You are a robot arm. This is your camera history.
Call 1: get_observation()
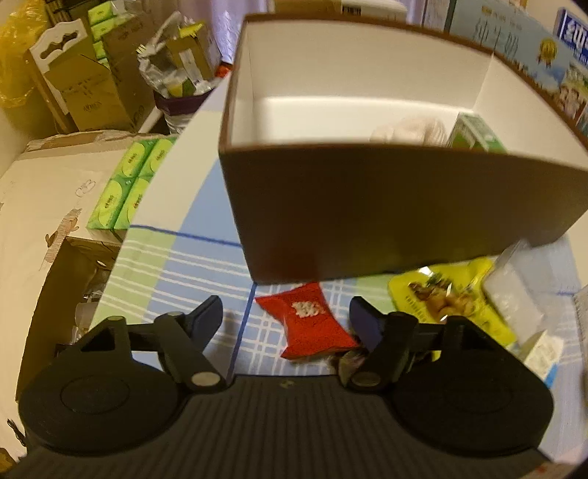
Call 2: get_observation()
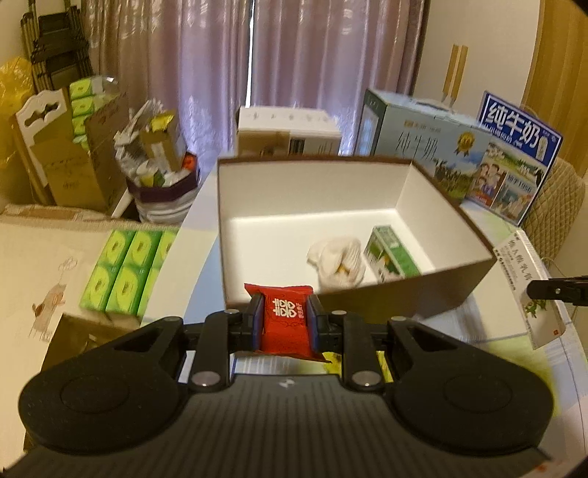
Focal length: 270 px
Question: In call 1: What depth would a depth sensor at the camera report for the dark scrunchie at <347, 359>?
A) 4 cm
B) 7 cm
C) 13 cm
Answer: C)

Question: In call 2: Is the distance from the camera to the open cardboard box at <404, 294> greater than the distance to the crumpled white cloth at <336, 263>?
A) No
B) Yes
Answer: A)

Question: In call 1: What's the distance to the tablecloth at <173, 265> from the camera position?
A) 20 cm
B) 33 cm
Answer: A)

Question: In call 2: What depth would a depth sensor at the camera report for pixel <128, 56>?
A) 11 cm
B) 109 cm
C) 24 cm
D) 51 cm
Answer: B)

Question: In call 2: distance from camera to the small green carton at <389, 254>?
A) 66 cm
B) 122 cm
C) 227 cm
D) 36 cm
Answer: D)

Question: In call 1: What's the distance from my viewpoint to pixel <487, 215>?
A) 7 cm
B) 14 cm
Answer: B)

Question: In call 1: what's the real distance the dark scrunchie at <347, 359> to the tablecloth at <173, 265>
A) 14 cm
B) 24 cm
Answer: A)

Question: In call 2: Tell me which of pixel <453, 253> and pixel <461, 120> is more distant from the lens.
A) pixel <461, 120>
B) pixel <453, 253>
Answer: A)

